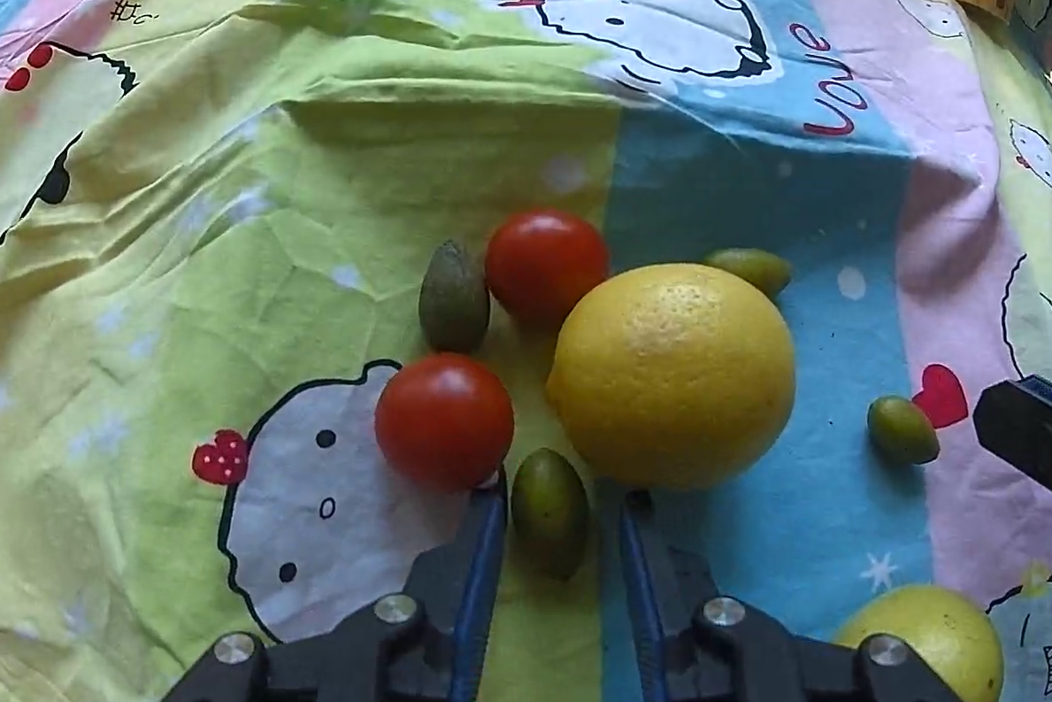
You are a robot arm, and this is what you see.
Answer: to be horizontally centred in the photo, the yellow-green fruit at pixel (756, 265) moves left.
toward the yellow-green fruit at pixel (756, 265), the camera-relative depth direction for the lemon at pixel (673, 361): farther
